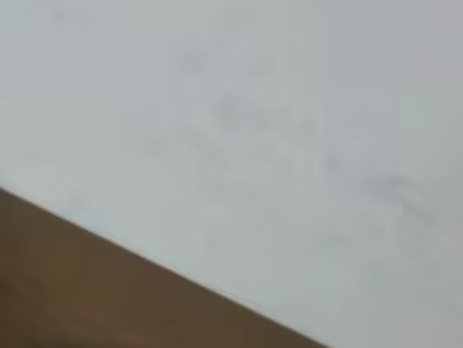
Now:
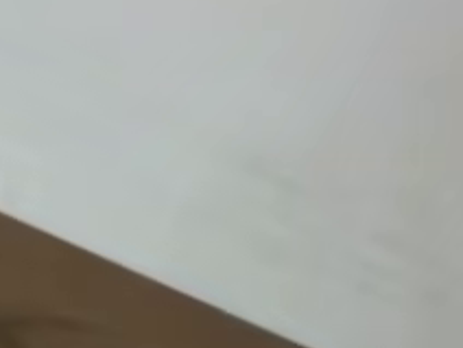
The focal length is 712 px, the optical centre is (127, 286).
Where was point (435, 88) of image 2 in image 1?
out of view
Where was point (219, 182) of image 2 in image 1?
[331, 202]
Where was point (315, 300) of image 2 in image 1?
[420, 334]
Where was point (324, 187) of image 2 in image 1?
[460, 215]
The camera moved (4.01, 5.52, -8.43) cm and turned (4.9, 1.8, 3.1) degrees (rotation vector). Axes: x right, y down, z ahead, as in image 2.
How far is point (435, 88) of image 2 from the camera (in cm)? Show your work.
Same point in image 1: out of view, so can't triangulate
Depth ≈ 44.4 cm
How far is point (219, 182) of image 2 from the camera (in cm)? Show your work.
Same point in image 1: (331, 202)
Lens distortion: small
Without the rotation = (331, 202) rotated by (-4.9, -1.8, -3.1) degrees = (303, 254)
Shift in x = 303 − 219 = 84 px
Pixels from centre = 303 − 127 = 176 px
Depth = (focal length × move right − pixels from centre × move ahead) / shift = (712 × 4.01 − 176 × (-8.43)) / 84 = (2855.12 − (-1483.68)) / 84 = 4338.8 / 84 = 51.7 cm
